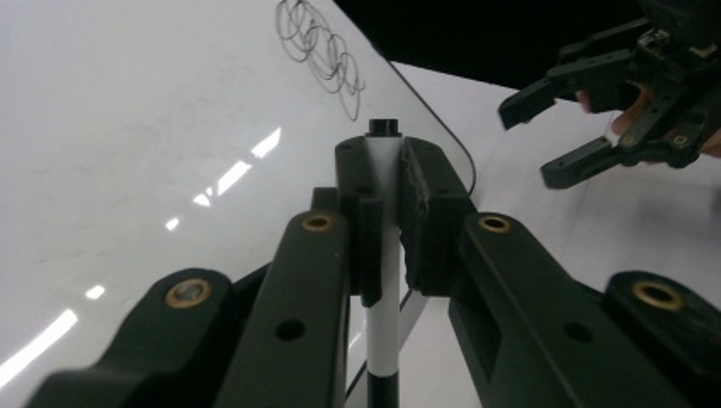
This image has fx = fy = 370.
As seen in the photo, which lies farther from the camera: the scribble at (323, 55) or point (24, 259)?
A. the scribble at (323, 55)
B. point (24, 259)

A. the scribble at (323, 55)

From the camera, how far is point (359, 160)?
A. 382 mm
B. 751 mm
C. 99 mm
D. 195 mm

C. 99 mm

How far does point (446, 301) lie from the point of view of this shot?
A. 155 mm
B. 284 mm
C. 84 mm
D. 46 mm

B. 284 mm

